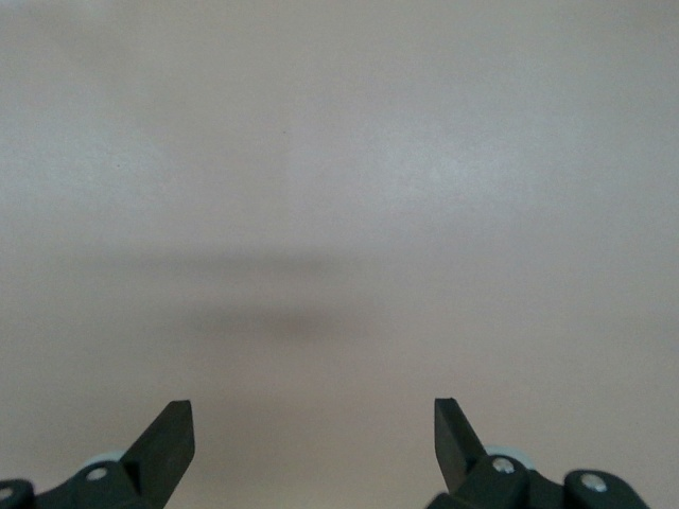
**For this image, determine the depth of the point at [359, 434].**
24.5 inches.

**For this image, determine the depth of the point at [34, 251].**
23.3 inches.

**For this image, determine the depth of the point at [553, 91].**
21.1 inches.

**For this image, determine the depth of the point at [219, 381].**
24.4 inches.

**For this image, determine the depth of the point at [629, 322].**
22.6 inches.

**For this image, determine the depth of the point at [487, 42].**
21.0 inches.

